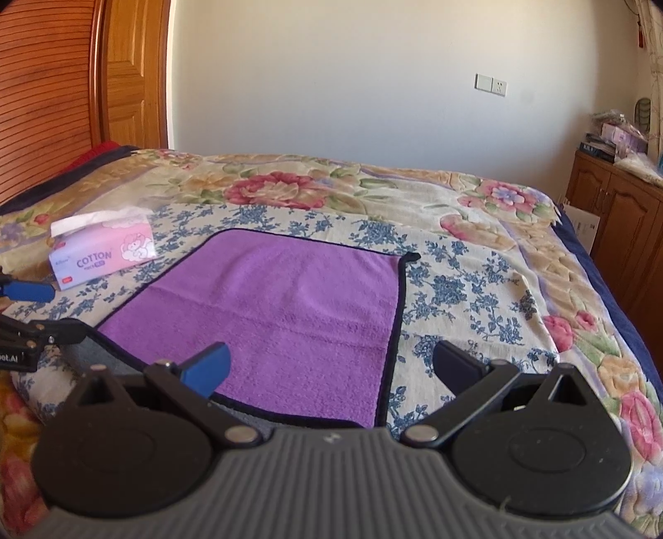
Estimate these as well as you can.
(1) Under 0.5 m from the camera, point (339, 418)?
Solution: Yes
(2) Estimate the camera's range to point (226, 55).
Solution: 1.338 m
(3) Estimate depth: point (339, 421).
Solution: 0.177 m
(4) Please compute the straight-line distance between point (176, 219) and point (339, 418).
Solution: 0.444 m
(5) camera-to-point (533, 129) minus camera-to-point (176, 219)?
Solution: 0.718 m
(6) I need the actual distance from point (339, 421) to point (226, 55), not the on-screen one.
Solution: 1.855 m
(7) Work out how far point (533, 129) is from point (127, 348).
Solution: 1.747 m
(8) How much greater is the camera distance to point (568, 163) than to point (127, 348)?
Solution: 0.994 m
